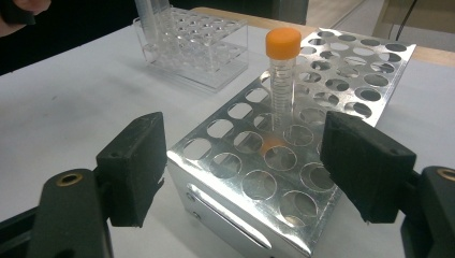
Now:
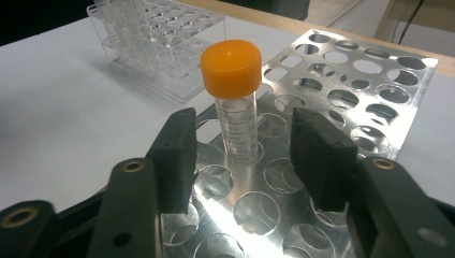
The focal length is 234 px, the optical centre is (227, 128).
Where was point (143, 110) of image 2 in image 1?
[183, 99]
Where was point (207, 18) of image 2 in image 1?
[234, 24]
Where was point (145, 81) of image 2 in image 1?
[180, 77]
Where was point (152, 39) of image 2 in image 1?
[193, 40]
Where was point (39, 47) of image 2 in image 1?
[83, 56]
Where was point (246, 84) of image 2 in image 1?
[293, 51]
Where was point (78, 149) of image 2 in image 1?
hidden
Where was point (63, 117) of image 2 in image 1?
[118, 107]
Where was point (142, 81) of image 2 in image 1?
[177, 78]
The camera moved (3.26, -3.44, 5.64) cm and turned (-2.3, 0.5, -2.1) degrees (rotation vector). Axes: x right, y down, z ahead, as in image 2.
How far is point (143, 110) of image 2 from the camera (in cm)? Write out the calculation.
Match in image 1: (183, 99)
Lens distortion: small
Without the rotation = (183, 99) rotated by (2.3, -0.5, 2.1) degrees = (182, 88)
Disparity in x = 182 - 143 = 39 px
Pixels from centre = 182 - 227 = -45 px
Depth = (focal length * move right - pixels from centre * move ahead) / disparity = (234 * 3.26 - (-45) * 5.64) / 39 = (762.84 - (-253.8)) / 39 = 1016.64 / 39 = 26.1 cm
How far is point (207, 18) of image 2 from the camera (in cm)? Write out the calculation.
Match in image 1: (234, 24)
Lens distortion: small
Without the rotation = (234, 24) rotated by (2.3, -0.5, 2.1) degrees = (236, 13)
Disparity in x = 236 - 207 = 29 px
Pixels from centre = 236 - 227 = 9 px
Depth = (focal length * move right - pixels from centre * move ahead) / disparity = (234 * 3.26 - 9 * 5.64) / 29 = (762.84 - 50.76) / 29 = 712.08 / 29 = 24.6 cm
